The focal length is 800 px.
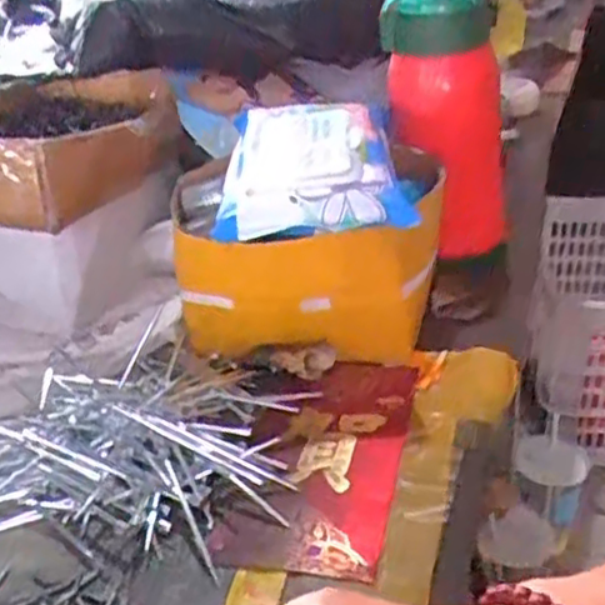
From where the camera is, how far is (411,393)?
1.574ft

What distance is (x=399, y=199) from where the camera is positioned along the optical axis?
1.476ft

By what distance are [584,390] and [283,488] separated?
0.919 metres

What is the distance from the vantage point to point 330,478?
1.403 ft

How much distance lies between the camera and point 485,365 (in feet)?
1.616

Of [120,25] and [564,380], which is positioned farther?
[564,380]

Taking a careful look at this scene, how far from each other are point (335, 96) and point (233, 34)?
12.0 cm

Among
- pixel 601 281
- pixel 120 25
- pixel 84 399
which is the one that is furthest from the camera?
pixel 601 281

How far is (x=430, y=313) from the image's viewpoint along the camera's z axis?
1.841 ft

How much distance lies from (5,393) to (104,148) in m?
0.171

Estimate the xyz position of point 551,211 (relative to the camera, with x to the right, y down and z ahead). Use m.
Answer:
(0.440, -0.160, 1.423)

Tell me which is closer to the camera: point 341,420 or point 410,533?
point 410,533

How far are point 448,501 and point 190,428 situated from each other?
5.80 inches

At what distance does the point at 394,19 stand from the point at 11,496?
38.2 cm

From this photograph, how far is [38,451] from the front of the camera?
448 millimetres

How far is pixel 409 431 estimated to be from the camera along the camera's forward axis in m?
0.456

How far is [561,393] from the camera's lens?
4.005 ft

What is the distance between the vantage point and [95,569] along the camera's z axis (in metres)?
0.395

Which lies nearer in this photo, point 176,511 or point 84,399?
point 176,511

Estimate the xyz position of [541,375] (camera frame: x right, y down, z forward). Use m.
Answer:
(0.365, 0.112, 1.231)

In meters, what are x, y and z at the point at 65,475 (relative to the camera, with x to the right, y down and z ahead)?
(-0.127, 0.093, 0.432)

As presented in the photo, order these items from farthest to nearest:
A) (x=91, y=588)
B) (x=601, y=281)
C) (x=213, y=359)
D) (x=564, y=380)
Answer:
(x=601, y=281)
(x=564, y=380)
(x=213, y=359)
(x=91, y=588)

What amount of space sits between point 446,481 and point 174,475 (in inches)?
5.59
